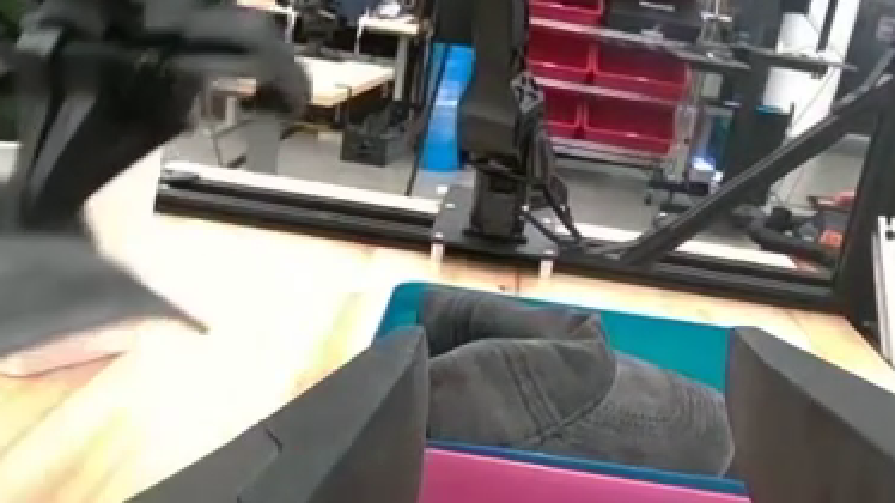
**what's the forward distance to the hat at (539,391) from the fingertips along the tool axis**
24.4 centimeters

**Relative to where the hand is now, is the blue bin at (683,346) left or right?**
right

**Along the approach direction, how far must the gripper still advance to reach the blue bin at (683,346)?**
37.8 centimeters

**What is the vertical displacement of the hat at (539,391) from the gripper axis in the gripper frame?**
15.3 centimeters down

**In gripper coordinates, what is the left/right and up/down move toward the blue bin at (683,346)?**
10.6 centimeters right, 19.9 centimeters down

